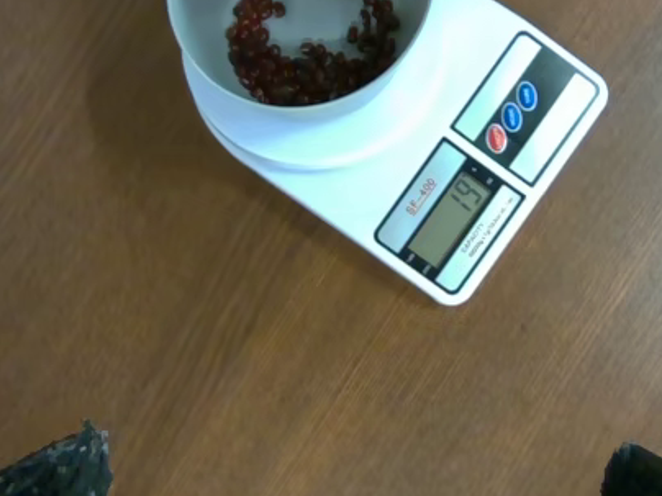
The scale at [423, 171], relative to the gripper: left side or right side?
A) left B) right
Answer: B
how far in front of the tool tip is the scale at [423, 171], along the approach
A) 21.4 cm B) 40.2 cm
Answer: A
